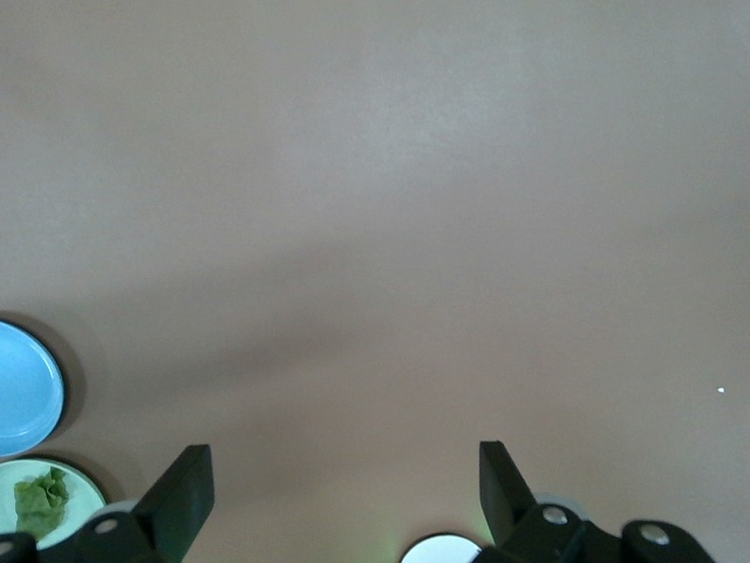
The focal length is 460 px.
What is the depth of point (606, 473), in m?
0.705
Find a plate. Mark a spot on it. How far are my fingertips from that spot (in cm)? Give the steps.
Where the fingertips would meet: pixel (347, 448), depth ≈ 16.4 cm
Plate: pixel (32, 393), depth ≈ 61.6 cm
Ahead = object depth − fingertip depth = 61.6 − 16.4 = 45.2 cm
Right of the fingertips ≈ -46.3 cm
Down from the fingertips ≈ 9.1 cm
Distance = √(ahead² + right² + down²) = √(45.2² + (-46.3)² + 9.1²) = 65.3 cm
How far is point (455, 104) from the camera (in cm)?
57.4
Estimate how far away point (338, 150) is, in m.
0.579
